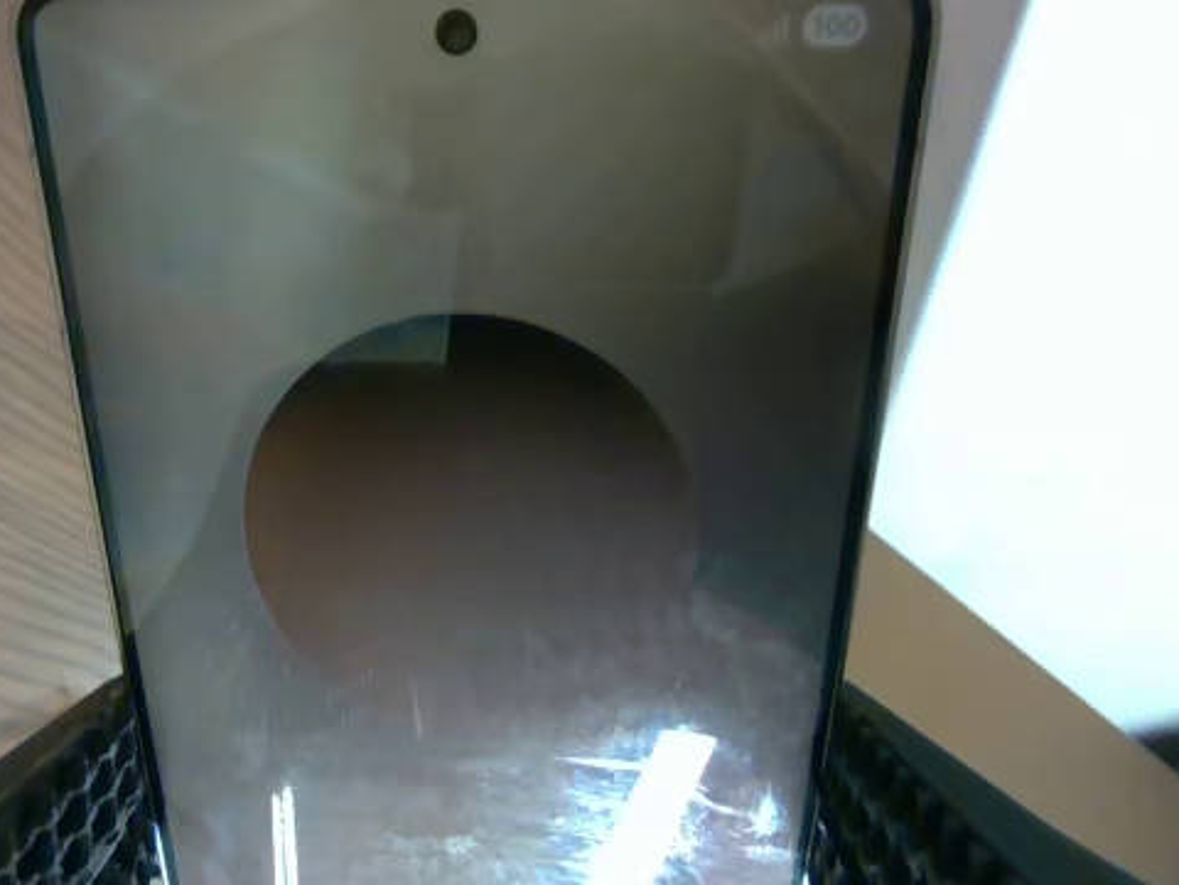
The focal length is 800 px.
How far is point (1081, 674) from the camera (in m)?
0.86
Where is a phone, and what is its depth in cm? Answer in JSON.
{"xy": [477, 237], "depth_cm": 7.6}
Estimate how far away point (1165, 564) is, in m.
0.62
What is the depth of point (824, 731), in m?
0.08
